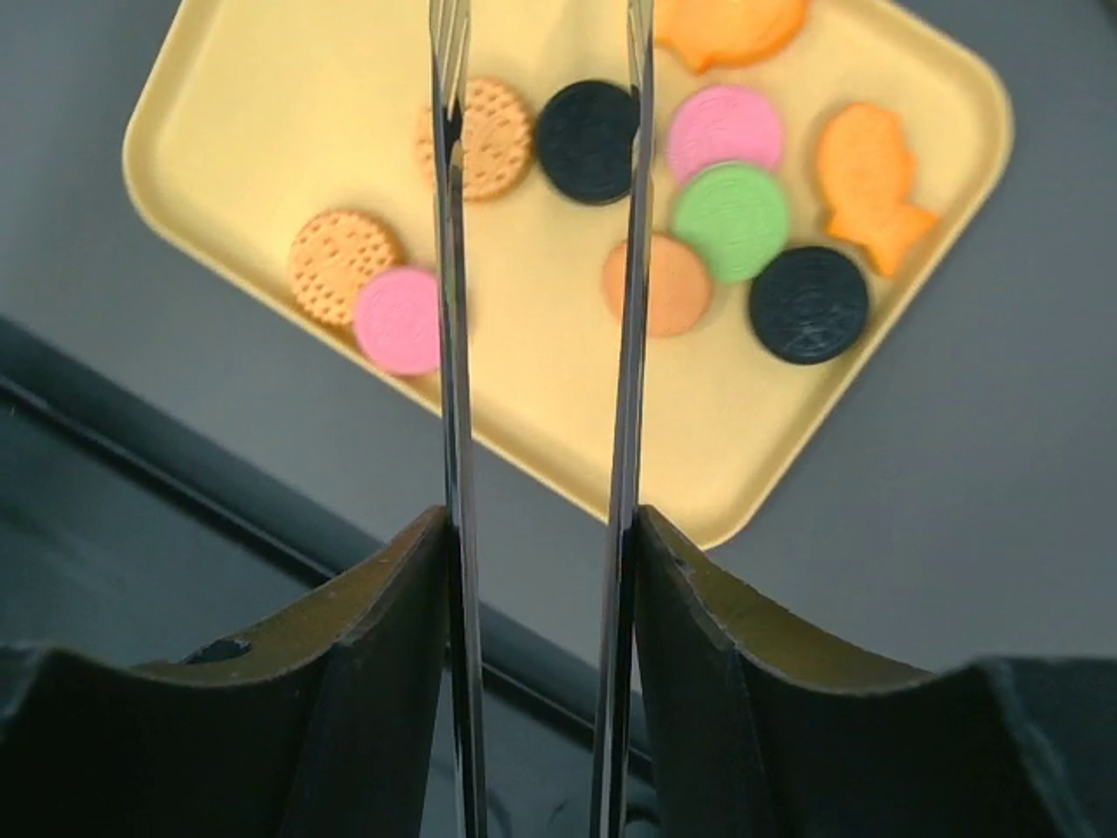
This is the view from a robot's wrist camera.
### Sharing only one half of the picture, left or right, which half would mostly show the round orange cookie at (x=342, y=245)?
left

### Reading the picture downward from its upper edge, which comes last, the black cookie at (x=808, y=301) or the pink cookie at (x=726, y=123)?
the black cookie

### Going straight to the pink cookie at (x=726, y=123) from the round orange cookie at (x=342, y=245), does the wrist move toward the image's left or right side?
right

### If you faced the camera, which of your ears, right or left, would be nearer to the tray at (x=276, y=112)?
right

